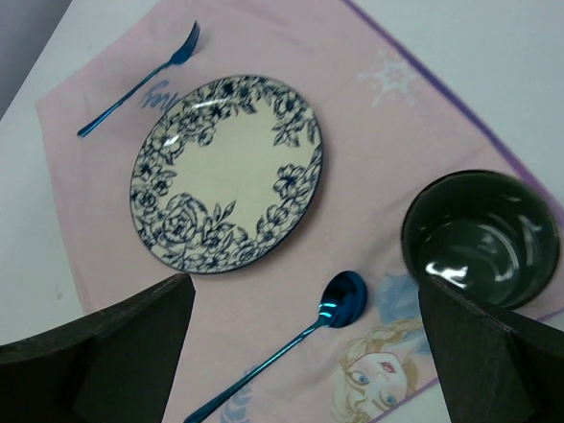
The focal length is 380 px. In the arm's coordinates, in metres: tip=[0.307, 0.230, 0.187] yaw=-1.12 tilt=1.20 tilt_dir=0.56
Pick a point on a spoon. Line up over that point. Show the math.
Spoon: at (343, 297)
Going straight down, the gripper lands at: (370, 321)
Error right in the picture ~ -0.016 m
Error up in the picture ~ 0.018 m
Picture right, in the arm's axes = (cos(yaw), sin(yaw)) = (cos(-1.12), sin(-1.12)) = (0.436, -0.900)
Picture up, in the arm's axes = (-sin(yaw), cos(yaw)) = (0.900, 0.436)
Move = error right * picture right + error up * picture up = -0.016 * (0.436, -0.900) + 0.018 * (0.900, 0.436) = (0.009, 0.022) m
New position = tip + move = (0.307, 0.230) + (0.009, 0.022) = (0.316, 0.252) m
Length of the move = sqrt(0.009**2 + 0.022**2) = 0.024 m
Lined up before the move (within 0.02 m)? 0.024 >= 0.02, so no
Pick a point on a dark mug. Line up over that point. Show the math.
Dark mug: at (481, 230)
Going straight down, the gripper lands at: (370, 321)
Error right in the picture ~ 0.093 m
Error up in the picture ~ 0.066 m
Picture right, in the arm's axes = (cos(yaw), sin(yaw)) = (cos(-1.12), sin(-1.12)) = (0.436, -0.900)
Picture up, in the arm's axes = (-sin(yaw), cos(yaw)) = (0.900, 0.436)
Move = error right * picture right + error up * picture up = 0.093 * (0.436, -0.900) + 0.066 * (0.900, 0.436) = (0.100, -0.055) m
New position = tip + move = (0.307, 0.230) + (0.100, -0.055) = (0.407, 0.175) m
Length of the move = sqrt(0.100**2 + (-0.055)**2) = 0.114 m
Lined up before the move (within 0.02 m)? 0.114 >= 0.02, so no
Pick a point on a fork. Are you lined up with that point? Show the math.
Fork: at (184, 53)
Going straight down, the gripper lands at: (370, 321)
Error right in the picture ~ -0.210 m
Error up in the picture ~ 0.334 m
Picture right, in the arm's axes = (cos(yaw), sin(yaw)) = (cos(-1.12), sin(-1.12)) = (0.436, -0.900)
Picture up, in the arm's axes = (-sin(yaw), cos(yaw)) = (0.900, 0.436)
Move = error right * picture right + error up * picture up = -0.210 * (0.436, -0.900) + 0.334 * (0.900, 0.436) = (0.209, 0.335) m
New position = tip + move = (0.307, 0.230) + (0.209, 0.335) = (0.516, 0.565) m
Length of the move = sqrt(0.209**2 + 0.335**2) = 0.395 m
Lined up (within 0.02 m)? 0.395 >= 0.02, so no
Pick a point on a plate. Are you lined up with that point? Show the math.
Plate: at (226, 172)
Going straight down, the gripper lands at: (370, 321)
Error right in the picture ~ -0.138 m
Error up in the picture ~ 0.156 m
Picture right, in the arm's axes = (cos(yaw), sin(yaw)) = (cos(-1.12), sin(-1.12)) = (0.436, -0.900)
Picture up, in the arm's axes = (-sin(yaw), cos(yaw)) = (0.900, 0.436)
Move = error right * picture right + error up * picture up = -0.138 * (0.436, -0.900) + 0.156 * (0.900, 0.436) = (0.080, 0.192) m
New position = tip + move = (0.307, 0.230) + (0.080, 0.192) = (0.387, 0.422) m
Length of the move = sqrt(0.080**2 + 0.192**2) = 0.208 m
Lined up (within 0.02 m)? 0.208 >= 0.02, so no
